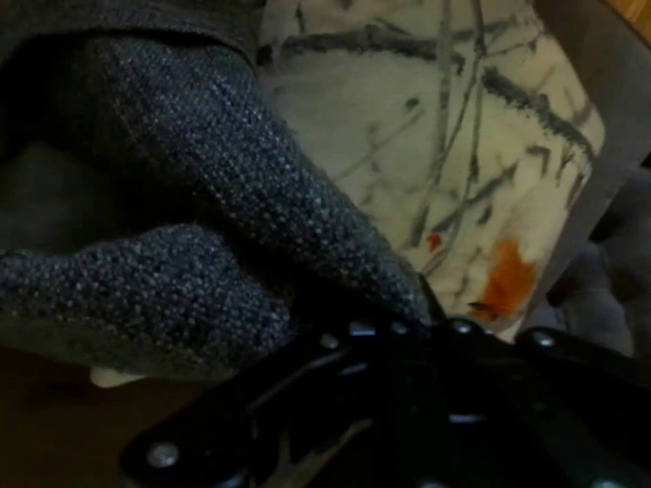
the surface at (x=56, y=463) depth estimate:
16.4 inches.
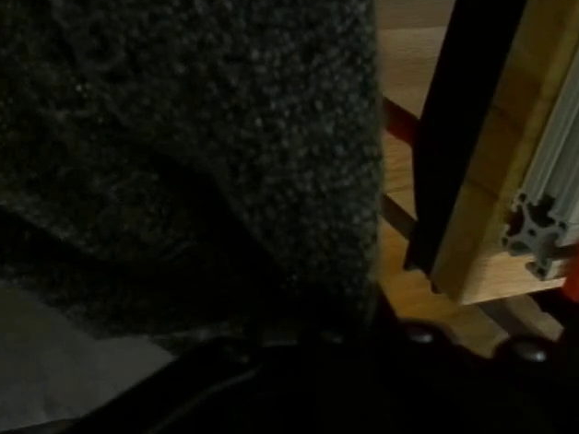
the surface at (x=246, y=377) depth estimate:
4.5 inches.
